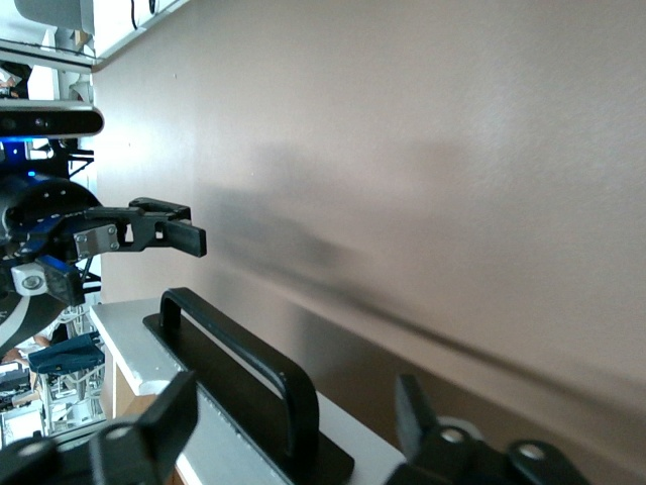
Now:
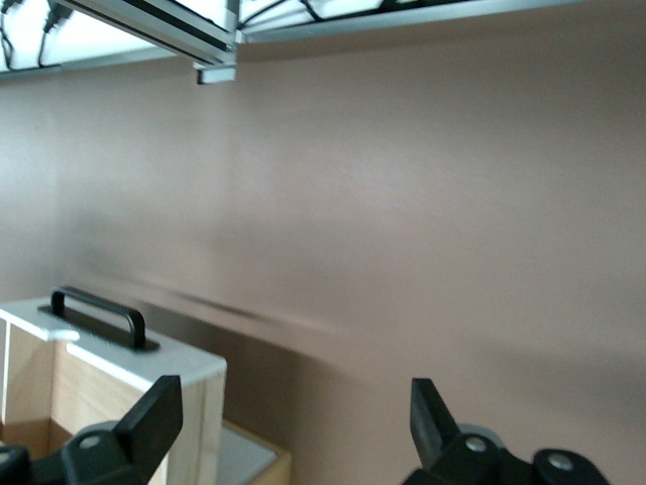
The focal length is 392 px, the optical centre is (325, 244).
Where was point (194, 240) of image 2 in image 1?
[386, 213]
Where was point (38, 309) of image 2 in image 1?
[144, 321]
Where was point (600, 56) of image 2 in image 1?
out of view
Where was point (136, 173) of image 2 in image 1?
[290, 110]
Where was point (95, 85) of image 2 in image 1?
out of view
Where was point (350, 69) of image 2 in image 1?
out of view
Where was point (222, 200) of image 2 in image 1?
[452, 132]
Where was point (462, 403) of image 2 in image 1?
out of view
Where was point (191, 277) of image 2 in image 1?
[378, 278]
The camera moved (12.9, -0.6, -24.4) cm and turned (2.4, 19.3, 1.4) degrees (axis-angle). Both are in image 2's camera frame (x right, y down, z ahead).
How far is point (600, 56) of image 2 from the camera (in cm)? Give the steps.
Same point in image 1: out of view, so can't triangulate
Depth by eye ≈ 30.1 cm
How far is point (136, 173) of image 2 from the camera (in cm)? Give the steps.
Same point in image 1: (290, 110)
Lens distortion: small
With the camera's turn undone = (290, 110) rotated by (-2.4, -19.3, -1.4) degrees = (145, 119)
Parallax in y = 119 − 173 = -54 px
Pixels from centre = 119 − 244 = -125 px
Depth = (focal length × move down − pixels from centre × move ahead) ÷ parallax = (392 × (-0.6) − (-125) × (-24.4)) ÷ (-54) = (-235.2 − 3050) ÷ (-54) = -3285.2 ÷ (-54) = 60.8 cm
